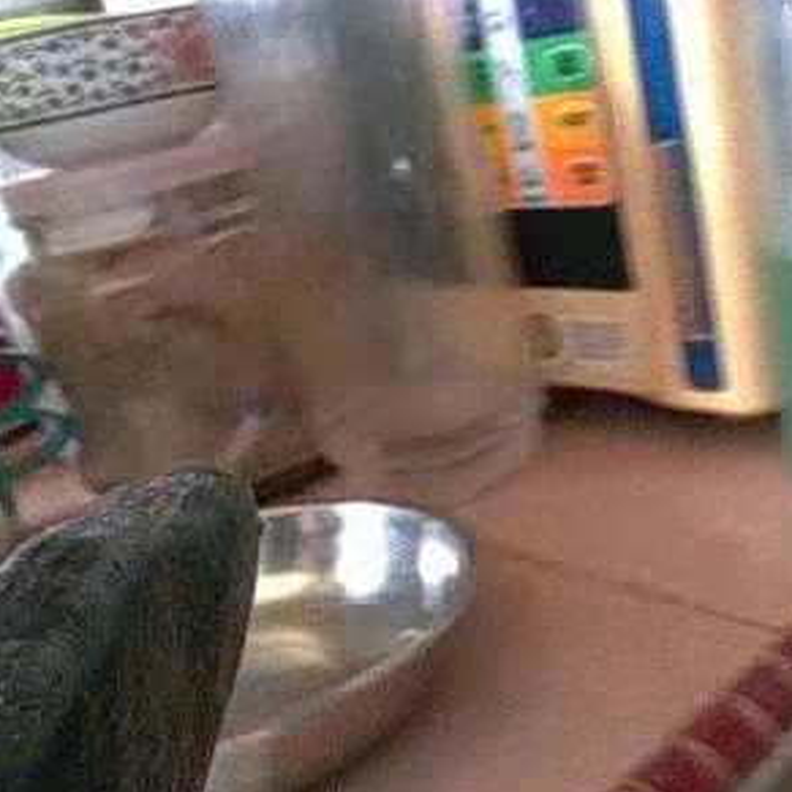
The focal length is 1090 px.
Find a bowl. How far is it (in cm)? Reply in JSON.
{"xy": [104, 85], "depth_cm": 39.3}
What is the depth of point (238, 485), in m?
0.099
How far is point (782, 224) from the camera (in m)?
0.334
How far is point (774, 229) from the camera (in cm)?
33.8
